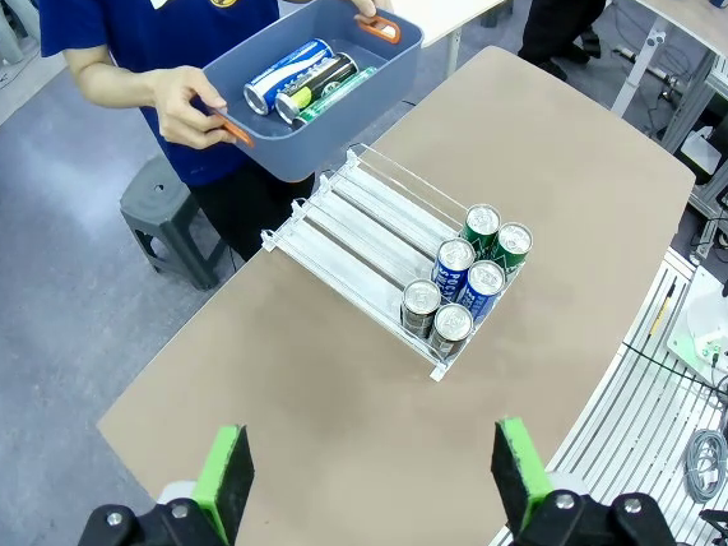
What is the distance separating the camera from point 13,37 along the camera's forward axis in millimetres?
2427

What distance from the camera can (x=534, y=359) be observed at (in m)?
0.696

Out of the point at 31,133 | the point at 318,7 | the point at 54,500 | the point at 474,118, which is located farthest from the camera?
the point at 31,133

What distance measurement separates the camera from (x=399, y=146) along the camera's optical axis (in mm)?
878

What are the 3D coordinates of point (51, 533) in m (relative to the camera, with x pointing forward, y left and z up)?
(1.292, 1.240, -1.009)

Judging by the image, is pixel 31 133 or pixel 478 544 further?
pixel 31 133

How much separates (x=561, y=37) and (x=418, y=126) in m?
1.525

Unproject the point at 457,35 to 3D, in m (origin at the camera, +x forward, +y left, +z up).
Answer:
(1.277, -0.285, 0.740)

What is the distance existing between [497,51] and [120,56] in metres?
0.845

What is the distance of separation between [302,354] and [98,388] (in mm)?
1320

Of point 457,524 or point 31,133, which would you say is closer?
point 457,524

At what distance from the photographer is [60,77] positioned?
2.436 m

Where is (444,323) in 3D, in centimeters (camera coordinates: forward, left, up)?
(59.6, -10.6, -6.6)

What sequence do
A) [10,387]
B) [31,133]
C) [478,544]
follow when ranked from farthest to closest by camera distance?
[31,133] > [10,387] > [478,544]

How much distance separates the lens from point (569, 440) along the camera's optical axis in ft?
2.478

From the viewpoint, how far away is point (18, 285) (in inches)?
69.77

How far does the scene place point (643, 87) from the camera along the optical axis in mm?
2200

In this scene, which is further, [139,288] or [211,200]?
[139,288]

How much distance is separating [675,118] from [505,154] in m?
1.724

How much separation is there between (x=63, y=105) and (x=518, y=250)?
2.870 metres

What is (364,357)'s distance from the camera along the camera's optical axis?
70.7cm

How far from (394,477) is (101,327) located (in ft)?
5.083

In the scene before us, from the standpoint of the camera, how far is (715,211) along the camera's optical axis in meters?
1.634
